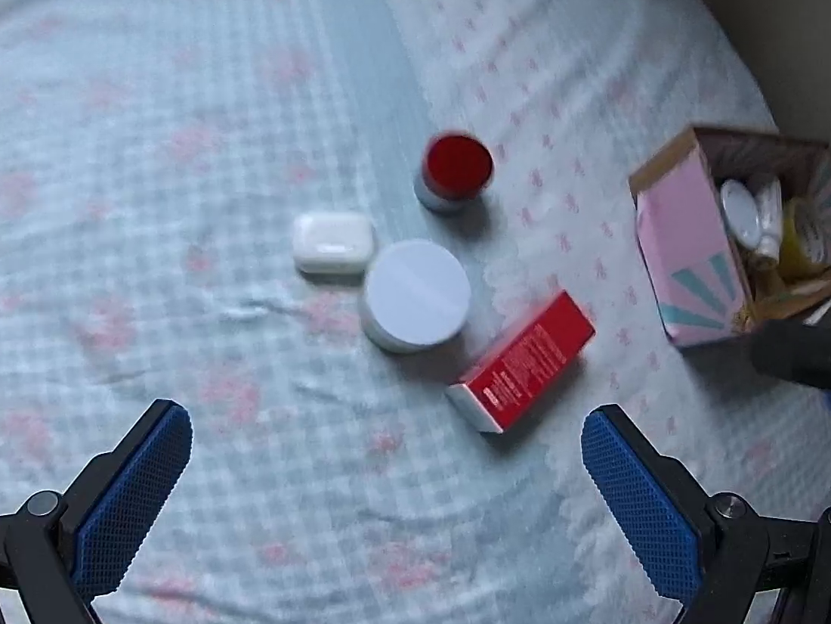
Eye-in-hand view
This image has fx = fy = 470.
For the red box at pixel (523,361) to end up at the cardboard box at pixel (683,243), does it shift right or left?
right
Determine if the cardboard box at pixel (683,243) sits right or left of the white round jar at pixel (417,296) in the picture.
right
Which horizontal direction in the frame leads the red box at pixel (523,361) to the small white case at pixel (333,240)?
left
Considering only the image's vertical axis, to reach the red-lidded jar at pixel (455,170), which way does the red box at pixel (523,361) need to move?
up
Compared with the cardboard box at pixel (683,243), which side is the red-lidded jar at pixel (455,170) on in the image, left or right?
left
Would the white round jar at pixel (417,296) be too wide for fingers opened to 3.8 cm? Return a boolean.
true
